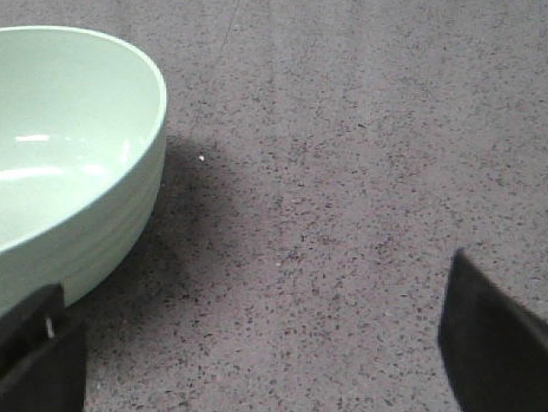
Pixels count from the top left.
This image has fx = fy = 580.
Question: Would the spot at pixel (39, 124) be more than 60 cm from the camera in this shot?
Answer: no

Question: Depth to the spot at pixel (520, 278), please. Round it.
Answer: approx. 32 cm

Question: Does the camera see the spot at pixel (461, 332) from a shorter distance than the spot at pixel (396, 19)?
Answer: yes

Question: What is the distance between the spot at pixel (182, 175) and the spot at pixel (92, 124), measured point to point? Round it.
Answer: approx. 7 cm

